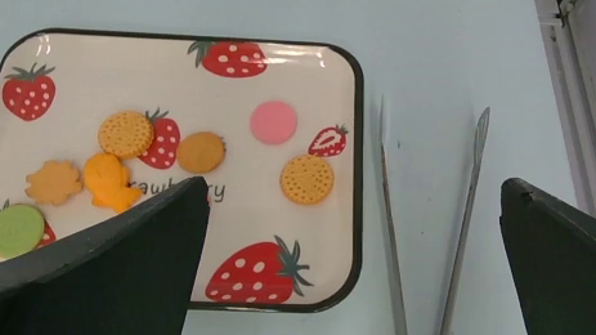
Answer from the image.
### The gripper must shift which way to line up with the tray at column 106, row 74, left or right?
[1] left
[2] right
[1]

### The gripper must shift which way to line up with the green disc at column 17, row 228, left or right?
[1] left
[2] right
[1]

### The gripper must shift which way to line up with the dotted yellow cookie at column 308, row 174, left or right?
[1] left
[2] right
[1]

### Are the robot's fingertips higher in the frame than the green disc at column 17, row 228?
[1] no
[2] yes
[2]

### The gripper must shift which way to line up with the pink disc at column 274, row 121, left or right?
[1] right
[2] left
[2]

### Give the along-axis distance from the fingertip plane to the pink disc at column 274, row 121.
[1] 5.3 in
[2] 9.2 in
[2]

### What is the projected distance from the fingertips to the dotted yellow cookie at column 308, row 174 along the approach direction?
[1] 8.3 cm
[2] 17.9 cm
[2]

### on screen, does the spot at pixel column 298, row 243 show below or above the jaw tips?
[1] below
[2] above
[1]

